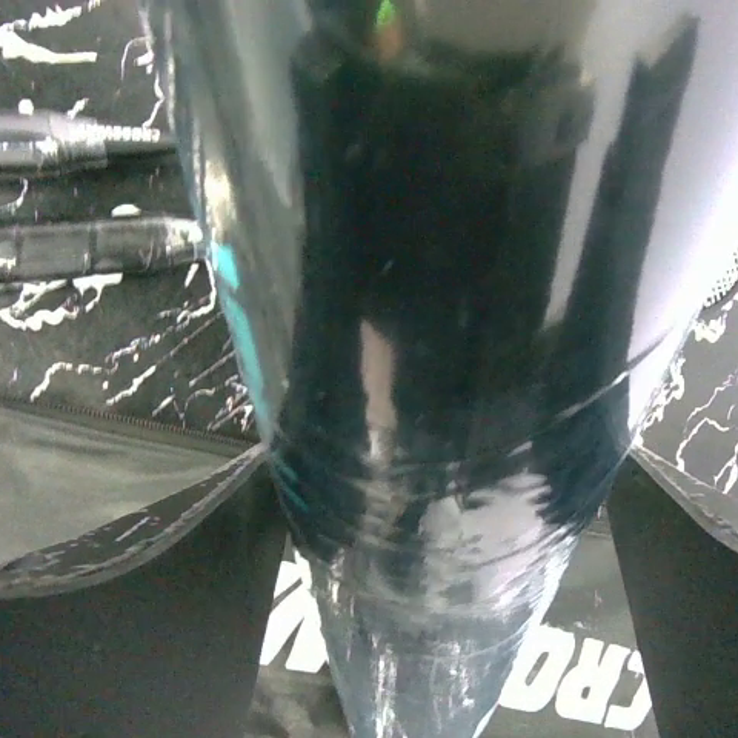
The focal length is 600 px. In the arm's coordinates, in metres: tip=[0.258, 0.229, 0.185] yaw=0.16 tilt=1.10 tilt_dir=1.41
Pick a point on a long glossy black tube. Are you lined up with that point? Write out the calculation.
Long glossy black tube: at (432, 234)
Where the gripper would land, going straight down: (268, 458)
Error right in the picture ≈ -0.047 m, after correcting for the viewing angle (in raw pixels, the point is right of the landing spot)
Error up in the picture ≈ 0.022 m
Picture right, in the arm's axes = (cos(yaw), sin(yaw)) = (cos(0.16), sin(0.16)) = (0.987, 0.159)
Picture up, in the arm's axes = (-sin(yaw), cos(yaw)) = (-0.159, 0.987)
Move = error right × picture right + error up × picture up = -0.047 × (0.987, 0.159) + 0.022 × (-0.159, 0.987) = (-0.050, 0.014) m
Goal = tip + move = (0.258, 0.229) + (-0.050, 0.014) = (0.208, 0.243) m
Distance to move = √((-0.050)² + 0.014²) = 0.052 m
Lined up (within 0.02 m)? 0.052 ≥ 0.02, so no
